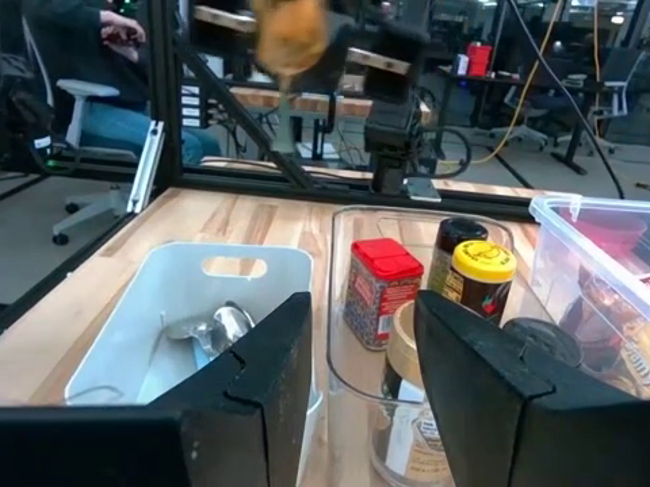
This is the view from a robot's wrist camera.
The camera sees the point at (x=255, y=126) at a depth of 26.9 inches.
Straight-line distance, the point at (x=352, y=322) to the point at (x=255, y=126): 15.2 inches.
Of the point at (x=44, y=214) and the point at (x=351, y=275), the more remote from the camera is the point at (x=44, y=214).
